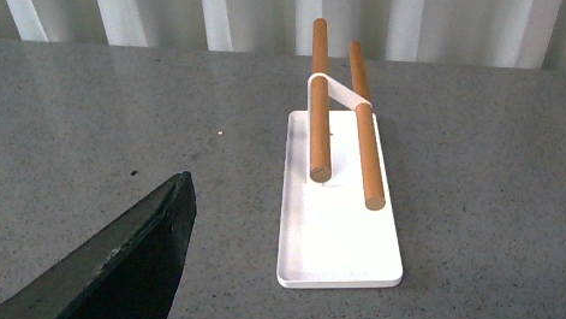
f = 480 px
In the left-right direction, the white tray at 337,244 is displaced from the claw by 1.2 centimeters left.
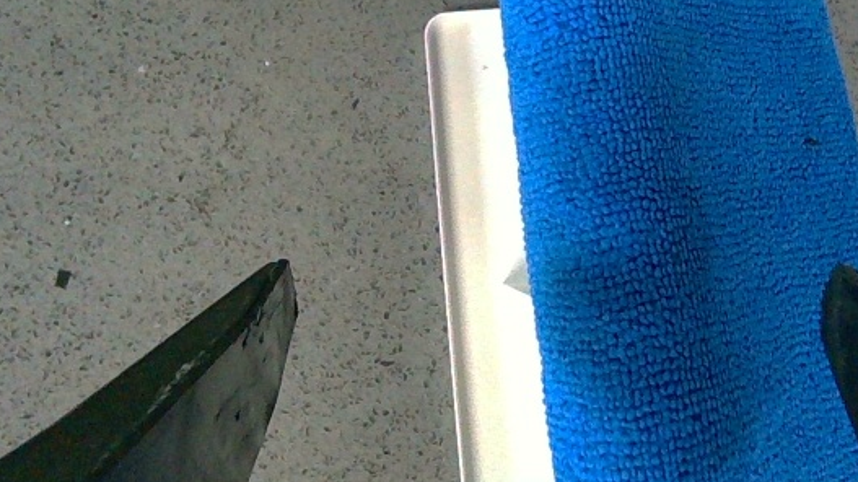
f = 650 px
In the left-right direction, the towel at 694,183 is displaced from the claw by 3.1 centimeters right.
